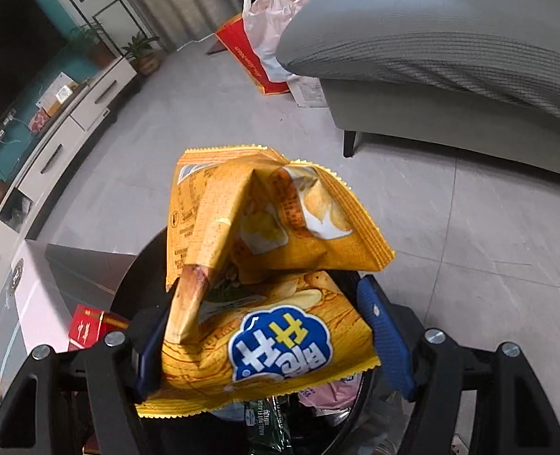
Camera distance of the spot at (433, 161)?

64.8 centimetres.

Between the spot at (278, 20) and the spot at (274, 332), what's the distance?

80.3 centimetres.

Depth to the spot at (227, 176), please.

10.2 centimetres.

